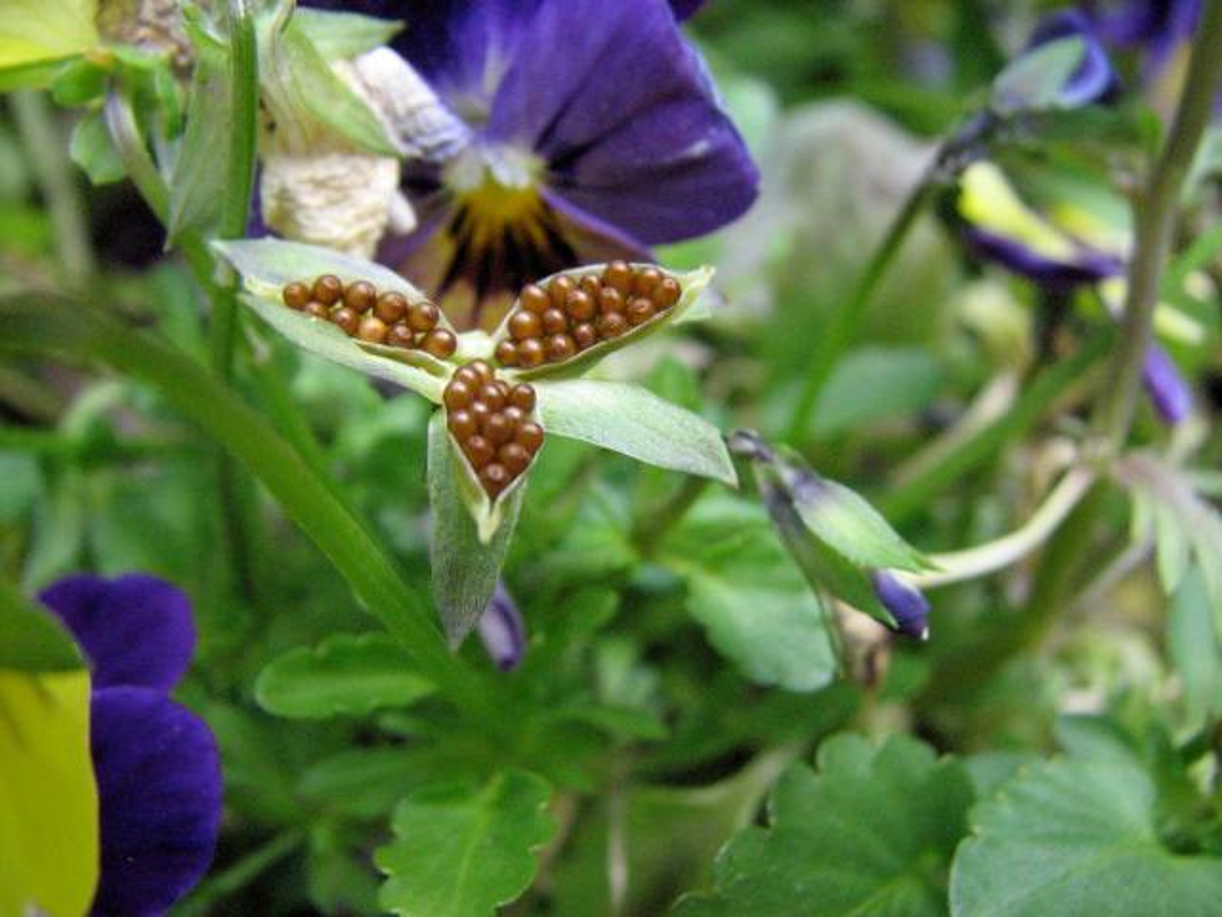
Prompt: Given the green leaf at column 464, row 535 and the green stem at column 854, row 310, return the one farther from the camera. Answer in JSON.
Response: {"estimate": "green stem"}

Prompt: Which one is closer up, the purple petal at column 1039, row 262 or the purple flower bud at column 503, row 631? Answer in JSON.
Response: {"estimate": "purple flower bud"}

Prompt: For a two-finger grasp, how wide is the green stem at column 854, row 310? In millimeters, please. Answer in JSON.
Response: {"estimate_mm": 2}

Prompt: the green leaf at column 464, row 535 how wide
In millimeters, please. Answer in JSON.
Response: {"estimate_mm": 4}

